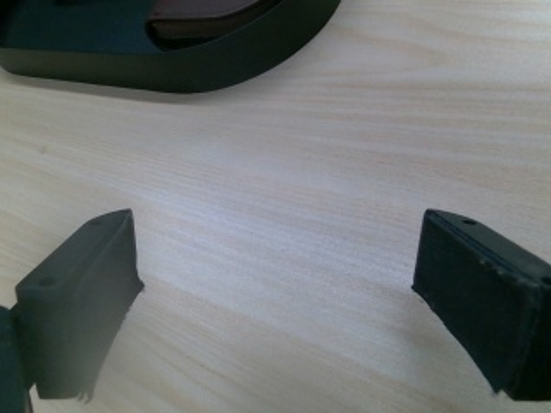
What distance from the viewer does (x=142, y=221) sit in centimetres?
17.3

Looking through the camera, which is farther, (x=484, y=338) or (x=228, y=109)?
(x=228, y=109)

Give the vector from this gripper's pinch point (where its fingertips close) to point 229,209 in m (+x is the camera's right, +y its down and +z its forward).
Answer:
(-0.019, -0.007, 0.051)

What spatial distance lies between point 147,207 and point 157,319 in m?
0.055

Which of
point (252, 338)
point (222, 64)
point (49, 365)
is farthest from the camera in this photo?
point (222, 64)

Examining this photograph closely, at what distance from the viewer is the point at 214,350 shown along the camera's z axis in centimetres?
13.9

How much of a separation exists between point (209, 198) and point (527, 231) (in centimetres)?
12.0

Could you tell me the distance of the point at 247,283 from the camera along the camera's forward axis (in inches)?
5.80

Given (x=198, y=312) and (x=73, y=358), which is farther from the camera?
(x=198, y=312)

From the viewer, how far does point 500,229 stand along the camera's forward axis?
0.437ft

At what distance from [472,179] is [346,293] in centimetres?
6.2

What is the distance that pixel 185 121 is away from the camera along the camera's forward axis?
0.193 m

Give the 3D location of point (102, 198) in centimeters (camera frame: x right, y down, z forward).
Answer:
(-8.9, -0.4, 18.5)

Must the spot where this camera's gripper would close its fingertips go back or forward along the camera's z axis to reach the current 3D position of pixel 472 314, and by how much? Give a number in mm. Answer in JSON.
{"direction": "back", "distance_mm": 32}

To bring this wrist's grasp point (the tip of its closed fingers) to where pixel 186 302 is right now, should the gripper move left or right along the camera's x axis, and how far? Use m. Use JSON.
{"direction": "left", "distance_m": 0.035}

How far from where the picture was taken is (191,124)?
0.190m

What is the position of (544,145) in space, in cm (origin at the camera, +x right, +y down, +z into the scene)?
(9.5, -2.2, 14.2)

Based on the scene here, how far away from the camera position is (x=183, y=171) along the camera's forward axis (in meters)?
0.179

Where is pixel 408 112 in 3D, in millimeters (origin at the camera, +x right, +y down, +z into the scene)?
(55, -39, 161)

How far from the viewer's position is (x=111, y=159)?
7.70 inches

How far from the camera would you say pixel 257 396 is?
12.9cm

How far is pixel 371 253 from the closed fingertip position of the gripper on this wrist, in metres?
0.046

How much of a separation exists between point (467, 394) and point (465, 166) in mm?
78

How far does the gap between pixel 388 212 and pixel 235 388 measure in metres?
0.085

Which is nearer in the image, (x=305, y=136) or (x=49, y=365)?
(x=49, y=365)

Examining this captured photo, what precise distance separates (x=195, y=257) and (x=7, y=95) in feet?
0.688

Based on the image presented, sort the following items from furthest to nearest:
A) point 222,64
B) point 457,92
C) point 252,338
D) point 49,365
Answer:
1. point 222,64
2. point 457,92
3. point 252,338
4. point 49,365
